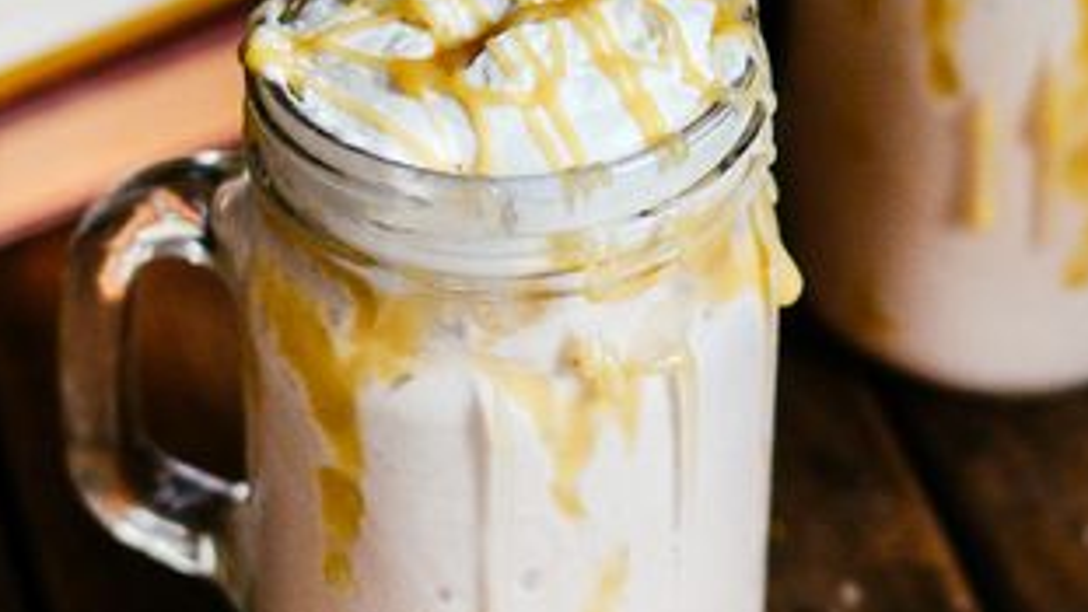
Prompt: If you measured straight from the mug handle @ column 106, row 372 to the point at column 288, row 229 with a ruler, what would you get? Tell me briefly.
Response: Straight line: 0.07 metres.

Prompt: depth from camera for the whipped cream topping @ column 505, row 33
Tell me briefly.
Response: 0.68 metres from the camera.

Prompt: How far into the scene is the butterbeer ice cream drink @ column 505, row 368, counting from the camera? Tell me briefly.
Response: The depth is 0.69 metres.

